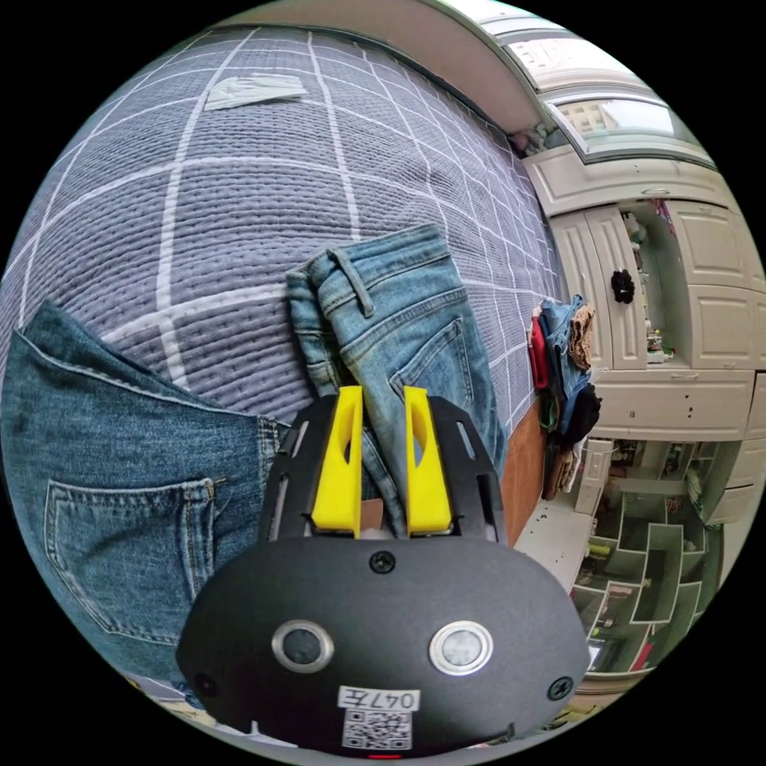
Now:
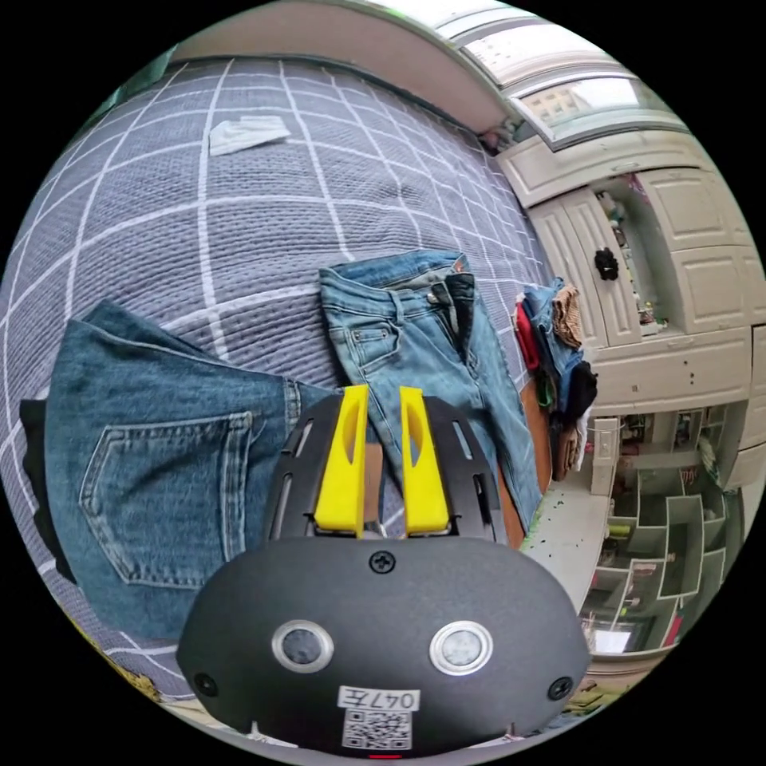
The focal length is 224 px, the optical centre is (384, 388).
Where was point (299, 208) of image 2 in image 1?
[304, 177]
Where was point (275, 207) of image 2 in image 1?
[272, 173]
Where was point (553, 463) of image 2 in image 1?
[544, 483]
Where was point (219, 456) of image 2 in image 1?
[176, 531]
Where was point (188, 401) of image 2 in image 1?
[128, 460]
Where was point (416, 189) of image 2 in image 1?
[447, 177]
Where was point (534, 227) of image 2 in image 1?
[553, 237]
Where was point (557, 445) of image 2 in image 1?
[551, 465]
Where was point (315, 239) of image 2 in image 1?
[320, 219]
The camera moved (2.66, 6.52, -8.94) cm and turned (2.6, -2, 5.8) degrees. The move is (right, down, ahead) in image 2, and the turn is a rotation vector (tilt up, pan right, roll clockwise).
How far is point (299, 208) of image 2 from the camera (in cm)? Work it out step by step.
Same point in image 1: (304, 177)
Lens distortion: too large to triangulate
Estimated depth ≈ 33.8 cm
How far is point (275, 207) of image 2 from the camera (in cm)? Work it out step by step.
Same point in image 1: (272, 173)
Lens distortion: too large to triangulate
Estimated depth ≈ 30.8 cm
